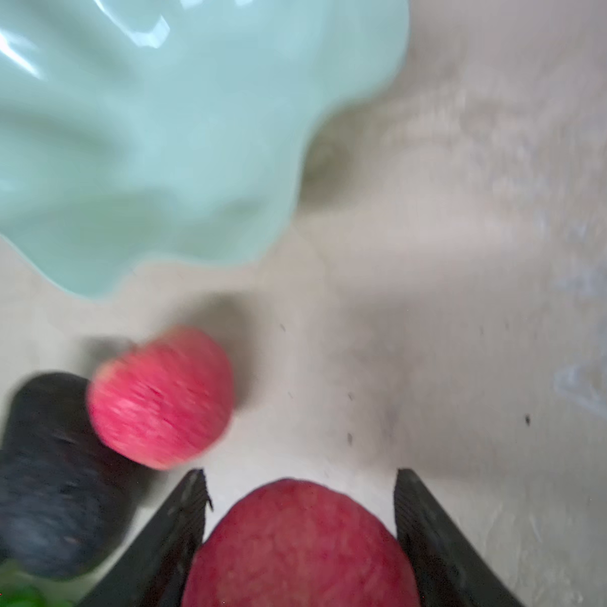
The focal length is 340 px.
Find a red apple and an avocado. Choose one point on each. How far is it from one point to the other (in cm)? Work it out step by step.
Red apple: at (160, 395), depth ≈ 13.0 cm
Avocado: at (61, 496), depth ≈ 13.4 cm
Gap in the image plane ≈ 5.6 cm
Depth gap = 13.4 - 13.0 = 0.4 cm
Distance = √(gap in the image plane² + depth gap²) = √(5.6² + 0.4²) = 5.6 cm
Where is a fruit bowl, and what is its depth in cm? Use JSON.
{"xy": [139, 123], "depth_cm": 22.0}
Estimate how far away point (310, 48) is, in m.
0.185
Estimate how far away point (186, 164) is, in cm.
20.6
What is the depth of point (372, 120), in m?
0.180
